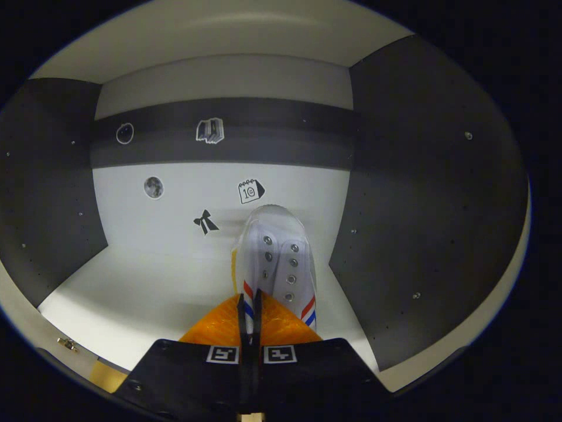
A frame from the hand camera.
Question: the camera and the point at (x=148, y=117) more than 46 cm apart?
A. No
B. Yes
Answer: A. No

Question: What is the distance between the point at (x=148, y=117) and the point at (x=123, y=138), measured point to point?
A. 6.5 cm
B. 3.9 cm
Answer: A. 6.5 cm

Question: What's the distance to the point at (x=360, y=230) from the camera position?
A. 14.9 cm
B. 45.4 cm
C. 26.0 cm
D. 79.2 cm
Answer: C. 26.0 cm

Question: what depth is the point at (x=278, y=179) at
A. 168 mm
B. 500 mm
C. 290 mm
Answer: C. 290 mm

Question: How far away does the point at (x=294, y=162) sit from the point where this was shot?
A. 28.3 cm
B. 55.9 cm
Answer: A. 28.3 cm

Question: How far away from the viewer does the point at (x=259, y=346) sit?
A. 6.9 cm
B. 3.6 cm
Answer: A. 6.9 cm

